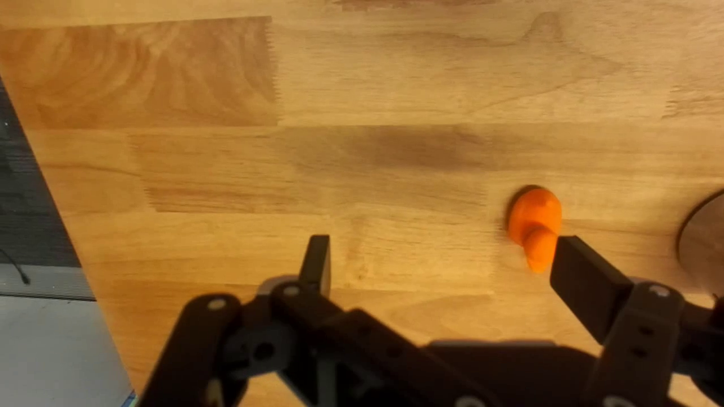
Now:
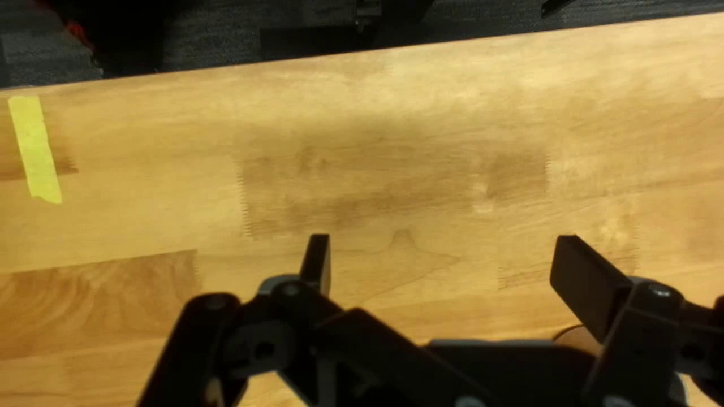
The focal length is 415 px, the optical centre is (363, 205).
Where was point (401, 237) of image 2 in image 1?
[537, 23]
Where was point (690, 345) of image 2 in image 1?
on the gripper
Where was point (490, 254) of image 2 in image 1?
[661, 62]
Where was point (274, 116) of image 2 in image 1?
out of view
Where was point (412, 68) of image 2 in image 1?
out of view
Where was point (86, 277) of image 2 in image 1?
[141, 40]
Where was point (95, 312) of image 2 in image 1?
[154, 86]
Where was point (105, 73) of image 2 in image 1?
out of view
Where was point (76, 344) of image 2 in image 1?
[137, 120]
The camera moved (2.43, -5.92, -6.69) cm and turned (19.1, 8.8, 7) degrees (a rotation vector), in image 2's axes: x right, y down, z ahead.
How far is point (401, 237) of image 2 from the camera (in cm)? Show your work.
Same point in image 1: (537, 23)
Lens distortion: small
Without the rotation = (537, 23) rotated by (-19.1, -8.8, -7) degrees = (442, 163)
Shift in y = 163 − 237 = -74 px
Pixels from centre = 163 − 205 = -42 px
Depth = (focal length × move down − pixels from centre × move ahead) ÷ shift = (415 × (-5.92) − (-42) × (-6.69)) ÷ (-74) = (-2456.8 − 280.98) ÷ (-74) = -2737.78 ÷ (-74) = 37.0 cm
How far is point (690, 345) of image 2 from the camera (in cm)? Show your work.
Same point in image 1: it moves with the camera, so can't triangulate
Depth by eye ≈ 11.2 cm
